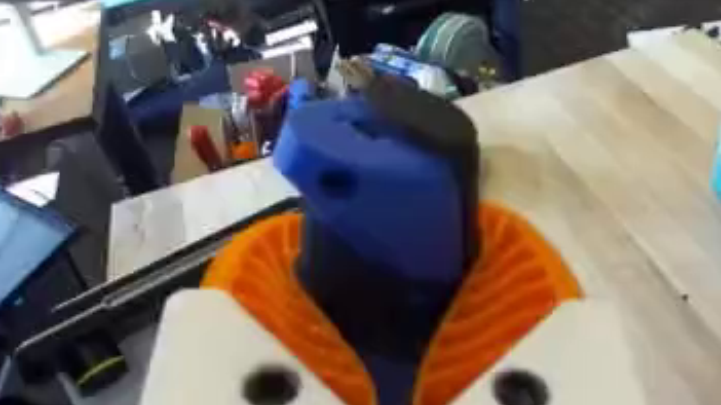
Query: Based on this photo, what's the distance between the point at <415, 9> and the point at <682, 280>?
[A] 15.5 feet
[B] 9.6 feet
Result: B
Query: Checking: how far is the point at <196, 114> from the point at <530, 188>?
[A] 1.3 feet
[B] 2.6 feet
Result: B
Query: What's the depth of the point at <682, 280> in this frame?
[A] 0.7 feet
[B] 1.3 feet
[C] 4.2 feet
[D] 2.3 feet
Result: D
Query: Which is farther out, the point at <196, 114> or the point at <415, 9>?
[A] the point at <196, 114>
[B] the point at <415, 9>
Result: B
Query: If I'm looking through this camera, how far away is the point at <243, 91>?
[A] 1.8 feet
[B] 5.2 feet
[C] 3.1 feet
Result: B
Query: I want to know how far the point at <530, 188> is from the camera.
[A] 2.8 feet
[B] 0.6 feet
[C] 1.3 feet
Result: A
